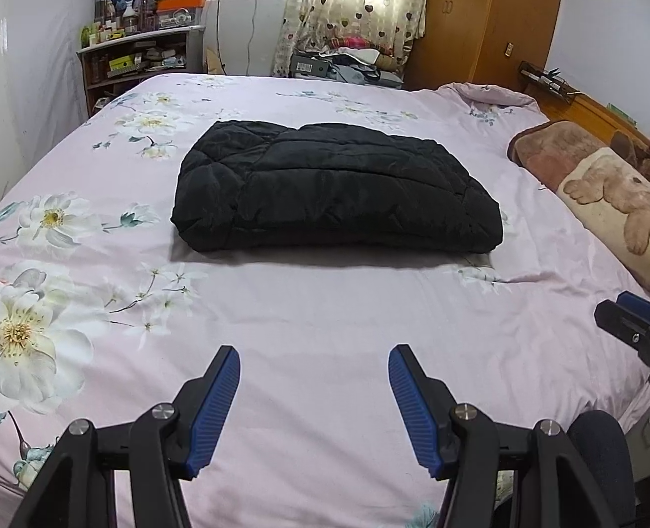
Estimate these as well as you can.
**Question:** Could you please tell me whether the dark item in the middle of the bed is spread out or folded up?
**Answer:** It is folded up into a compact bundle.

**Question:** Which of the spot at (234, 29) or the spot at (408, 293) is the shorter distance from the camera?
**Answer:** the spot at (408, 293)

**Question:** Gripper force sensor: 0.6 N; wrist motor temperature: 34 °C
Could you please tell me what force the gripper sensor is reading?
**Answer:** The gripper force sensor is reading 0.6 N.

**Question:** Camera distance of the black quilted jacket near (332, 188)?
**Answer:** 35.4 centimeters

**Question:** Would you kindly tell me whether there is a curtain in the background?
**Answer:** Yes, there is.

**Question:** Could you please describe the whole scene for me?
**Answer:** This is a bedroom with a large bed covered in a pale pink sheet with a floral print, and a dark quilted bundle lies on top of it. Behind the bed are a cluttered shelf, a patterned curtain and a wooden cabinet. Black gripper fingers with blue pads reach in from the bottom of the view.

**Question:** Who's farther from the camera here, the spot at (306, 242) or the spot at (122, 91)?
**Answer:** the spot at (122, 91)

**Question:** the pink flowered bed near (317, 317) further from lens than the spot at (299, 18)
**Answer:** no

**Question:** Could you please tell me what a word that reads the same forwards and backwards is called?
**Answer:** A palindrome.

